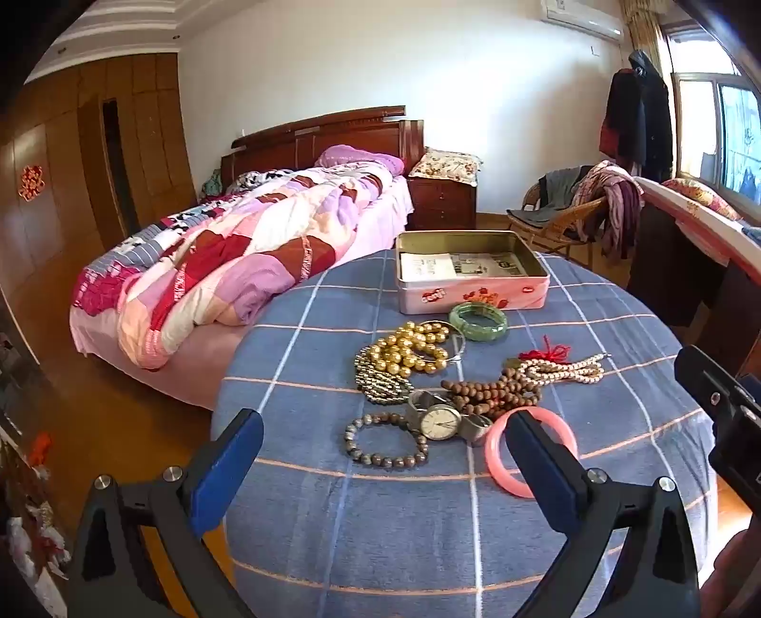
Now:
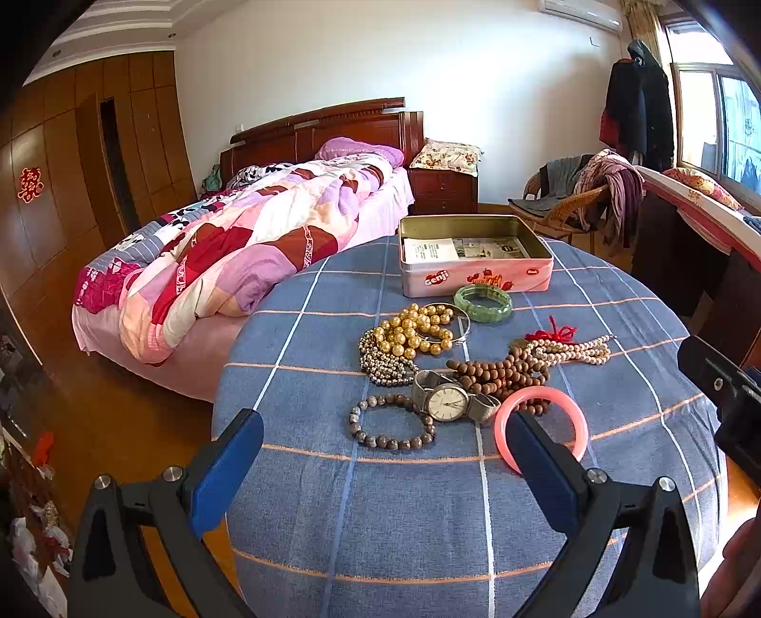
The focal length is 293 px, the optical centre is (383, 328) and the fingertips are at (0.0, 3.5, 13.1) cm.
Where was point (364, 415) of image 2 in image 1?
[360, 432]
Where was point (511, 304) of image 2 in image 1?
[505, 322]
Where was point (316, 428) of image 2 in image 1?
[312, 444]
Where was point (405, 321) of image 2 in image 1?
[400, 339]
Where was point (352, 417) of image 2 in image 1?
[347, 435]
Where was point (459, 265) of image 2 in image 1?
[455, 283]
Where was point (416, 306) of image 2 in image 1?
[412, 324]
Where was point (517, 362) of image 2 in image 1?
[509, 383]
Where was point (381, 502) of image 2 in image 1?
[375, 518]
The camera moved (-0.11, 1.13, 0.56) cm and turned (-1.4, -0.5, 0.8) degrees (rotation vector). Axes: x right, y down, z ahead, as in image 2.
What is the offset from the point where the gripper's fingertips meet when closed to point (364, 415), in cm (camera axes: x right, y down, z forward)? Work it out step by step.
Match in image 1: (360, 432)
Lens distortion: small
Without the rotation = (360, 432) rotated by (1.4, 0.5, -0.8) degrees = (364, 424)
Shift in y = 424 - 415 = 9 px, too small to triangulate
Depth by eye: about 22.8 cm
Right of the camera: about -1.5 cm
Down from the camera: about 7.0 cm
Offset = (right, down, depth) - fingertips = (-1.5, 7.0, 22.8) - (0.0, 3.5, 13.1) = (-1.5, 3.5, 9.7) cm
Would closing now pinch that exact spot? no
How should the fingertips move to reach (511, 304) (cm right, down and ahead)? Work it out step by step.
Match in image 1: (505, 322)
Lens distortion: small
Without the rotation = (505, 322) rotated by (1.4, 0.5, -0.8) degrees = (508, 313)
Shift in y = 313 - 304 = 9 px, too small to triangulate
Depth by eye: about 30.8 cm
Right of the camera: about 14.4 cm
Down from the camera: about -2.7 cm
Offset = (right, down, depth) - fingertips = (14.4, -2.7, 30.8) - (0.0, 3.5, 13.1) = (14.4, -6.2, 17.7) cm
Would closing now pinch that exact spot? no
